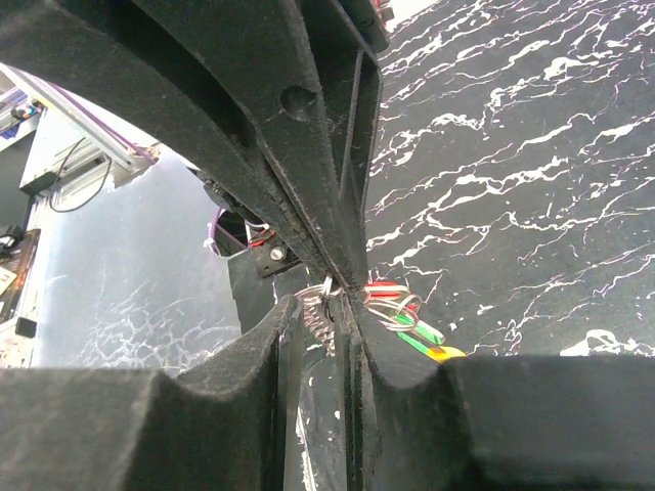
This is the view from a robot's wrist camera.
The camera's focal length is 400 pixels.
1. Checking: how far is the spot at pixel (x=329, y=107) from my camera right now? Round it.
12 cm
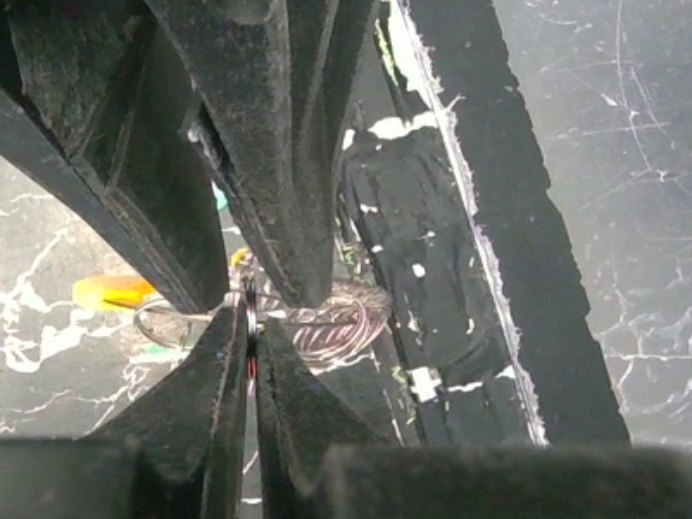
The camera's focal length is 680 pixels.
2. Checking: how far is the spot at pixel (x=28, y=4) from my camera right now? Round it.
10 cm
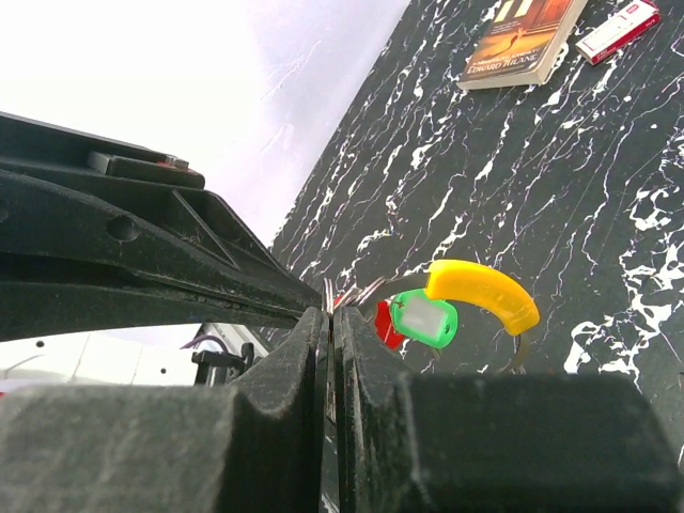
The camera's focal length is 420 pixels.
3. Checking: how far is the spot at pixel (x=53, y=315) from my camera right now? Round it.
13 cm
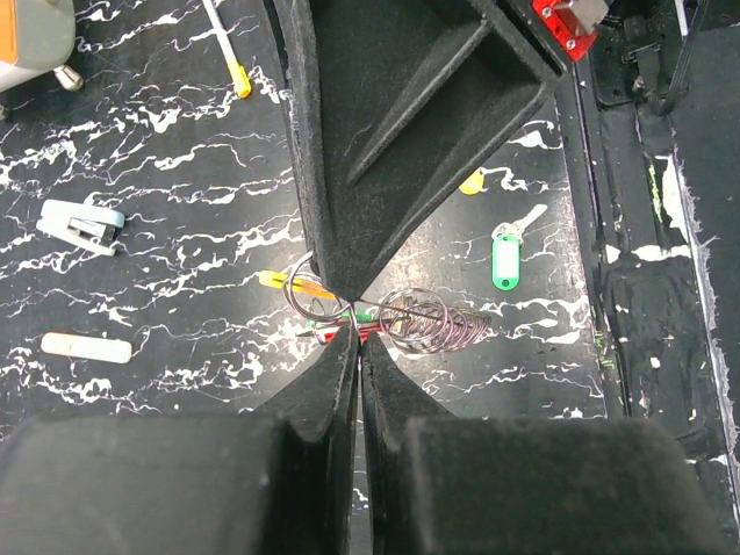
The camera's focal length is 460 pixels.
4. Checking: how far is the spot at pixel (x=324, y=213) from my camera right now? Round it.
12 cm
